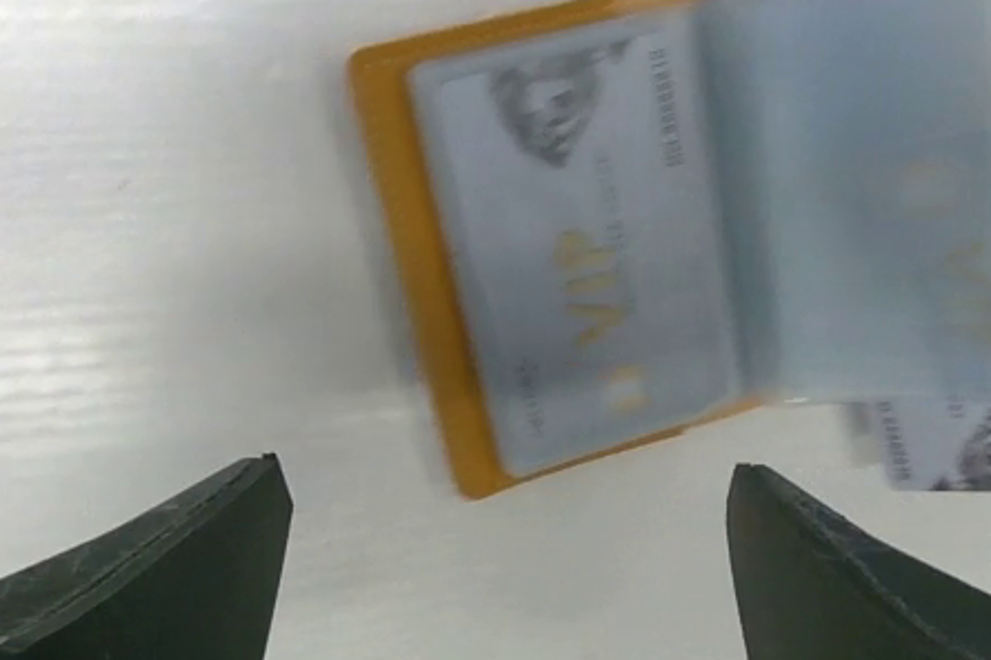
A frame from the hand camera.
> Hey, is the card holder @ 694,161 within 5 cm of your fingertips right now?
No
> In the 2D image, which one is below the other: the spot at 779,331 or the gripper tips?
The gripper tips
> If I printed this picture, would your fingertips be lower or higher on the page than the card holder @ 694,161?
Lower
